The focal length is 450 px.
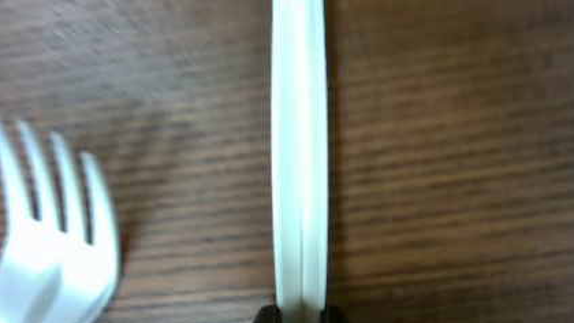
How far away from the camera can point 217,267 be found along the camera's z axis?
0.100 meters

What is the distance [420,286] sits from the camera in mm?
94

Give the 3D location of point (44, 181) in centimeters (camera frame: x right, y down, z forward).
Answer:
(-5.3, 0.4, 10.0)

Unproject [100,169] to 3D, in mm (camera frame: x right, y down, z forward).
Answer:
(-40, 2, 98)

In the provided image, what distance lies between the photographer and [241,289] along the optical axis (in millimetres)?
100

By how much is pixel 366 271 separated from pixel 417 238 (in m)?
0.013

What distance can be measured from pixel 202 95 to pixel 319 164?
27 millimetres

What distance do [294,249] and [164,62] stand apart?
1.83 inches

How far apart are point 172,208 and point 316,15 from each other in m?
0.050

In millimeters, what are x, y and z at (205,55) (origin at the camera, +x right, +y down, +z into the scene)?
(-16, -21, 89)

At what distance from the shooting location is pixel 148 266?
102 mm

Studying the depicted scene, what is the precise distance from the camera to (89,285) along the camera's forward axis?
101 mm

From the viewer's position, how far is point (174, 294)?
0.337ft

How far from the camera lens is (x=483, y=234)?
0.295 feet

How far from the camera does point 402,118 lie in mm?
87

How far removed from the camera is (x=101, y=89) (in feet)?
0.308

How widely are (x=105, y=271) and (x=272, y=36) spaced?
2.50 inches
